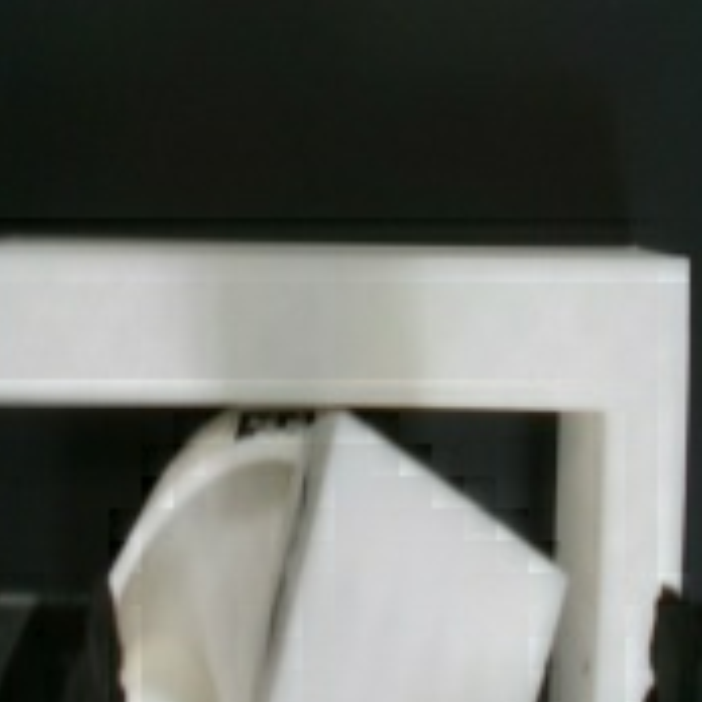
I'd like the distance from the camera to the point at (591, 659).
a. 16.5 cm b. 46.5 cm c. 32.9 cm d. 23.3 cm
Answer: a. 16.5 cm
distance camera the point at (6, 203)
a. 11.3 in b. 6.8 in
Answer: b. 6.8 in
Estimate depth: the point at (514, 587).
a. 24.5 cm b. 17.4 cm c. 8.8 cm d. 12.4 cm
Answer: c. 8.8 cm
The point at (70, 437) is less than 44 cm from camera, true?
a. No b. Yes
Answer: b. Yes
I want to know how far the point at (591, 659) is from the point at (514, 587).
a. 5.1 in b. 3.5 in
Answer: b. 3.5 in
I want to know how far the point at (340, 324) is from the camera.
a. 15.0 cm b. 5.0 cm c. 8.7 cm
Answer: a. 15.0 cm
